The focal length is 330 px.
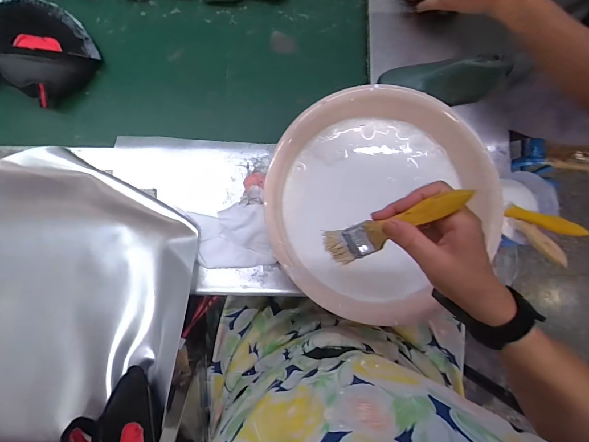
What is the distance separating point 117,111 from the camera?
1.893 ft

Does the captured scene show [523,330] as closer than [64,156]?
Yes

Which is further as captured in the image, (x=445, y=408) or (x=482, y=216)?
(x=482, y=216)

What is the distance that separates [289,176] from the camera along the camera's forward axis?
0.47 m

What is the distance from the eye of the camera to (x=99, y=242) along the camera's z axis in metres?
0.51

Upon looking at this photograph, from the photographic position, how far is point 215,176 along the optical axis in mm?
543

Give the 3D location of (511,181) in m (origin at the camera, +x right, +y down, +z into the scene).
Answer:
(0.330, -0.060, 0.494)

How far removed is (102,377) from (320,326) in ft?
1.11

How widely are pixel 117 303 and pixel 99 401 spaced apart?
13.9 centimetres

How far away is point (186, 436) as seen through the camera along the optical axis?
47.5 centimetres

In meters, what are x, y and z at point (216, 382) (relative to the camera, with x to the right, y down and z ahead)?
(-0.123, 0.254, 0.511)

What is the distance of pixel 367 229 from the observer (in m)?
0.33

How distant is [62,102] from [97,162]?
146 mm

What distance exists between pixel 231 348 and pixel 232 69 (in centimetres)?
49.0

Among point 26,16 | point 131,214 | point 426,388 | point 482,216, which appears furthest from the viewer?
point 26,16

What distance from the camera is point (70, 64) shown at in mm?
551

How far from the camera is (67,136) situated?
1.871 feet

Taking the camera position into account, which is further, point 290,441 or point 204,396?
point 204,396

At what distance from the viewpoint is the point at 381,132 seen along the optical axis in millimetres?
482

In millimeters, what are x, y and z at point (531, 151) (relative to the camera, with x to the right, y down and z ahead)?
(597, -174, 819)

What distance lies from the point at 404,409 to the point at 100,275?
0.46 m

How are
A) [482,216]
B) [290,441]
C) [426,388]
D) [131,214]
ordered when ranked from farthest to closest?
[131,214], [482,216], [426,388], [290,441]

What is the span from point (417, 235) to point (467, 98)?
39.1cm
